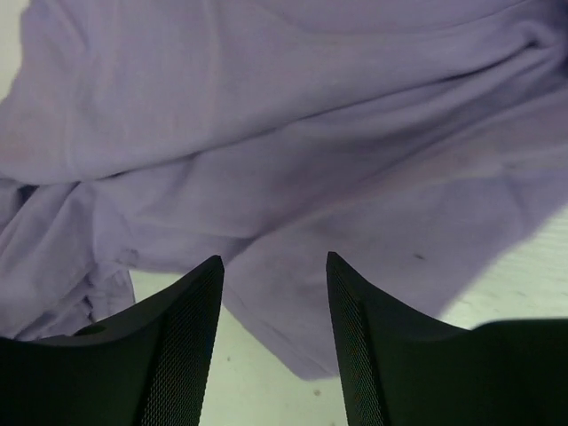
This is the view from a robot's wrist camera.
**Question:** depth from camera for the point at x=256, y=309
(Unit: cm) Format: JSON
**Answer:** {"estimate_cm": 23}

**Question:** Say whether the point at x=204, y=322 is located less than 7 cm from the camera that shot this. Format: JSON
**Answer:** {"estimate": false}

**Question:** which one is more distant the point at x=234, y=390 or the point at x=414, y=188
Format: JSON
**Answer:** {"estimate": "point at x=234, y=390"}

